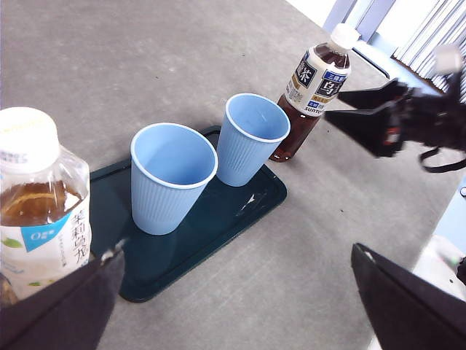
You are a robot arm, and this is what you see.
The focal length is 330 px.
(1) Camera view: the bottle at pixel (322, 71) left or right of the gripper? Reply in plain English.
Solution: right
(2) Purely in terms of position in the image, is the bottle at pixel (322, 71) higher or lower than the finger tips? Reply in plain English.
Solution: In the image, the bottle at pixel (322, 71) appears higher than the finger tips.
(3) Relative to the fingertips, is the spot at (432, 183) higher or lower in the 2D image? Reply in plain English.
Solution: The spot at (432, 183) is higher in the 2D image.
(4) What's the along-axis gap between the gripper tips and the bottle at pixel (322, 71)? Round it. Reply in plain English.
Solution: Roughly 33 cm ahead of the tips.
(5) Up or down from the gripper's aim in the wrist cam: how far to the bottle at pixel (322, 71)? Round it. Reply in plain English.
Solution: About 5 cm up.
